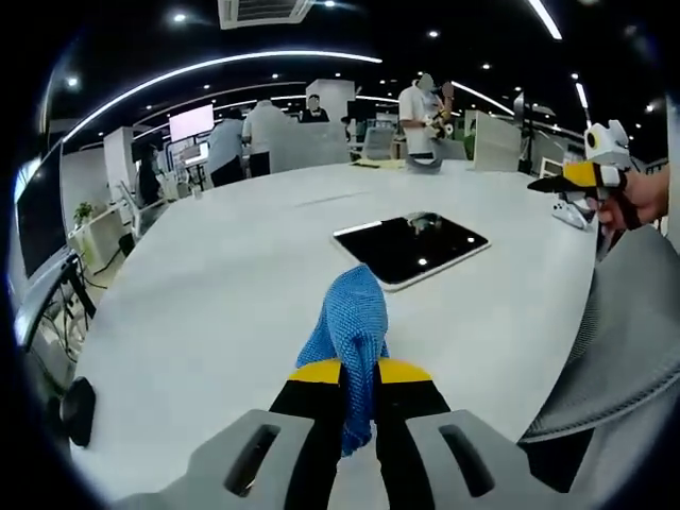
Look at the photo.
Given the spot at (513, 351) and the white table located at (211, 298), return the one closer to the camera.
the spot at (513, 351)
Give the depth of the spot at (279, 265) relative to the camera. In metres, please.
approx. 0.306 m
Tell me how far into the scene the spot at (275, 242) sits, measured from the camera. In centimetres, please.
approx. 36.7 cm
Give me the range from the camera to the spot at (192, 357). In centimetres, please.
approx. 16.8 cm
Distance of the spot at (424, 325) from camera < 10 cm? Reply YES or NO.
NO
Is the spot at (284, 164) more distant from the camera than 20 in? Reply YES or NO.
YES
